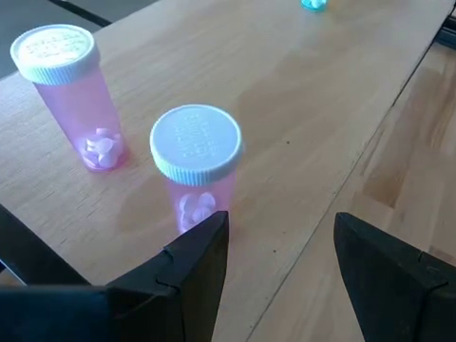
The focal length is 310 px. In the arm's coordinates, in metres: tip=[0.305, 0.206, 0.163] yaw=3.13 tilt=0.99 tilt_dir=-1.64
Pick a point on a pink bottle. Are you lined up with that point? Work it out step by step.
Pink bottle: pixel (53, 50)
Where the gripper would land if it went straight down: (276, 260)
Error right in the image ~ -0.085 m
Error up in the image ~ 0.045 m
Image right, in the arm's axes = (cos(yaw), sin(yaw)) = (cos(3.13), sin(3.13)) = (-1.000, 0.012)
Image up, in the arm's axes = (-sin(yaw), cos(yaw)) = (-0.012, -1.000)
Move = error right * image right + error up * image up = -0.085 * (-1.000, 0.012) + 0.045 * (-0.012, -1.000) = (0.084, -0.046) m
Target = tip + move = (0.305, 0.206) + (0.084, -0.046) = (0.389, 0.160) m
Distance to move = sqrt(0.084**2 + (-0.046)**2) = 0.096 m
Lined up (within 0.02 m)? 0.096 >= 0.02, so no
